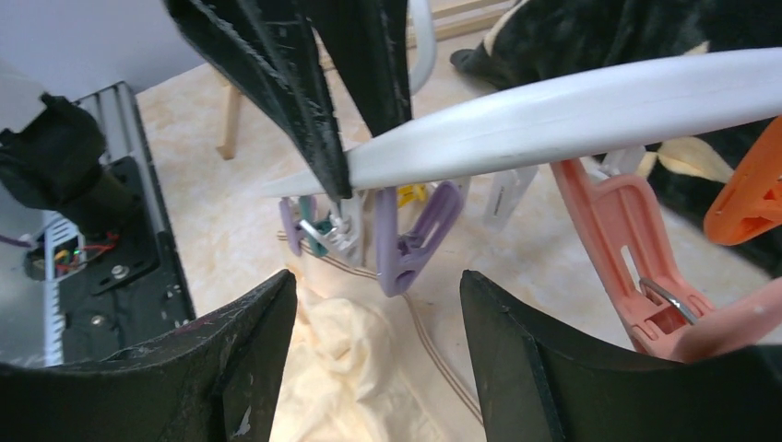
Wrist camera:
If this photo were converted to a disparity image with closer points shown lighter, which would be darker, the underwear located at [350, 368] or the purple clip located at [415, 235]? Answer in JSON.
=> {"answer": "the underwear"}
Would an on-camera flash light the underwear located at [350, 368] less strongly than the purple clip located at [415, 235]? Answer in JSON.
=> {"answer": "yes"}
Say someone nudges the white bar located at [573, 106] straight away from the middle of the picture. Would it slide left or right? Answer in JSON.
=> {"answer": "right"}
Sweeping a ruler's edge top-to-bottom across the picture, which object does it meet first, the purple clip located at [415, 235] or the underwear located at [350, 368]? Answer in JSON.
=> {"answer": "the purple clip"}
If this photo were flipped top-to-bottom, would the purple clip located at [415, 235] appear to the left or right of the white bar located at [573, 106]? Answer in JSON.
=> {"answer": "left"}
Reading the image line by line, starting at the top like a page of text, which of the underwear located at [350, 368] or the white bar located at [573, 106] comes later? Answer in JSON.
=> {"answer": "the underwear"}
